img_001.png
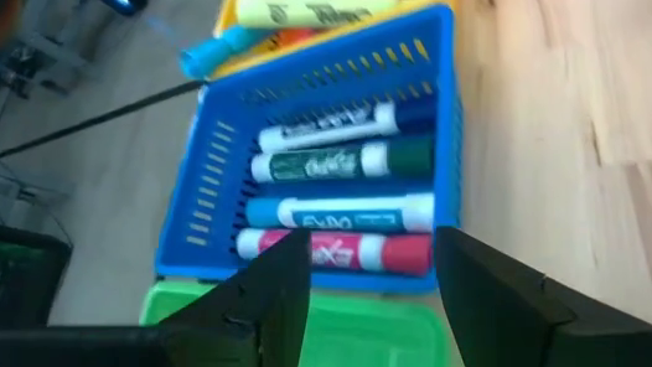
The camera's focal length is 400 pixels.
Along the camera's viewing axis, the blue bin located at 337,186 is 23cm out.
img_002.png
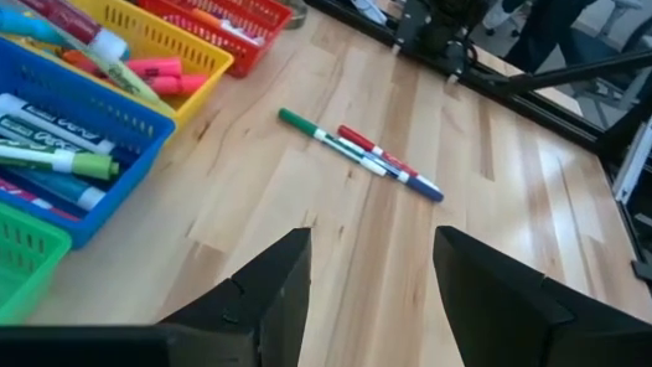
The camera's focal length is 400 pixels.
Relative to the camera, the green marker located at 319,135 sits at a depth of 45cm.
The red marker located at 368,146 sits 46cm from the camera.
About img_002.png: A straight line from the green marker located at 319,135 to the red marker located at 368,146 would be 6cm long.
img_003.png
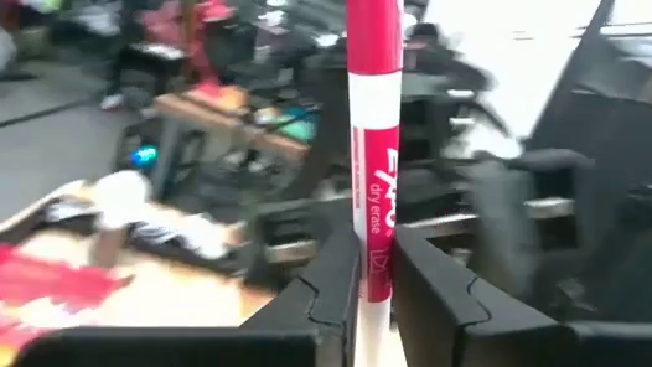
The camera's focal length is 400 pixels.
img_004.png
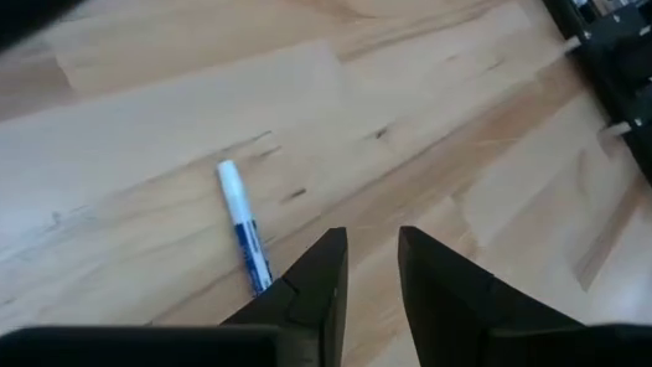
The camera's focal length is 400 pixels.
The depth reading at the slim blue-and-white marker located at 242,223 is 19cm.
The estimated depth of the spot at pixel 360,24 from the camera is 28cm.
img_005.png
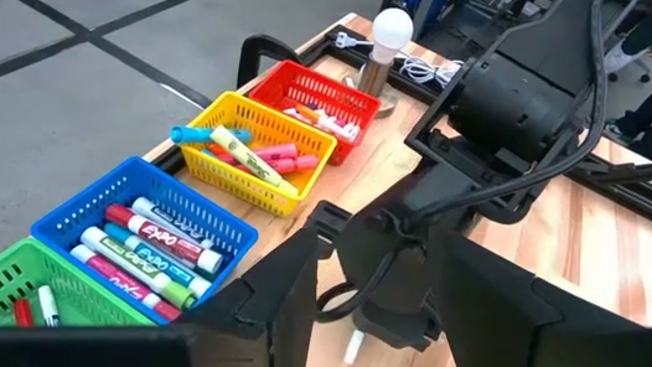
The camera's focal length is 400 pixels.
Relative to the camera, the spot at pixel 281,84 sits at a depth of 57cm.
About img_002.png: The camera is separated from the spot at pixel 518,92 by 66cm.
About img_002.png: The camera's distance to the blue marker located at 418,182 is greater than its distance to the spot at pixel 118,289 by 17cm.
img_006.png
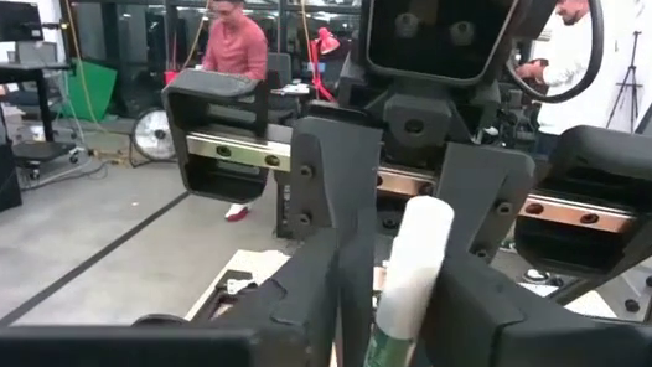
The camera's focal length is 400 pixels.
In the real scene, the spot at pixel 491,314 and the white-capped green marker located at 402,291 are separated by 2cm, point to point.
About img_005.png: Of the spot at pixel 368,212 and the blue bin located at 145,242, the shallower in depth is the spot at pixel 368,212.
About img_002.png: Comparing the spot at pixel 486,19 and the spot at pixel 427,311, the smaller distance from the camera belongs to the spot at pixel 427,311.
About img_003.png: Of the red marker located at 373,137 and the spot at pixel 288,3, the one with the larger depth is the spot at pixel 288,3.
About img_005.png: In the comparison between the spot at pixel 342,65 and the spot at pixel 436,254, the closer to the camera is the spot at pixel 436,254.
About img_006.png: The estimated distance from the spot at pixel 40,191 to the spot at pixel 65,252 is 125cm.
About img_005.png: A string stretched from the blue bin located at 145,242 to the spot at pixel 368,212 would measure 25cm.
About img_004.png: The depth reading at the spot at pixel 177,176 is 19cm.
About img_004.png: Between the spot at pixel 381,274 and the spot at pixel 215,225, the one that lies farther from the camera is the spot at pixel 381,274.
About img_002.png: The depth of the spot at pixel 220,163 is 38cm.
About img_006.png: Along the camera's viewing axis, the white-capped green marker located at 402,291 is 8cm out.
